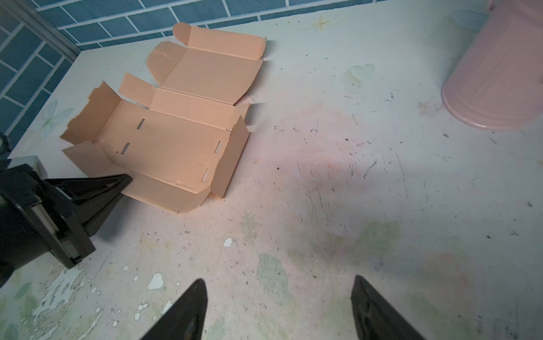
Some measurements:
Move the end effector until it points at the paper box at 176,123 — how far in each direction, sideways and vertical?
16.1 cm left; 2.0 cm up.
Along the approach direction, how far must the gripper still advance to reach the paper box at 176,123?
26.0 cm.
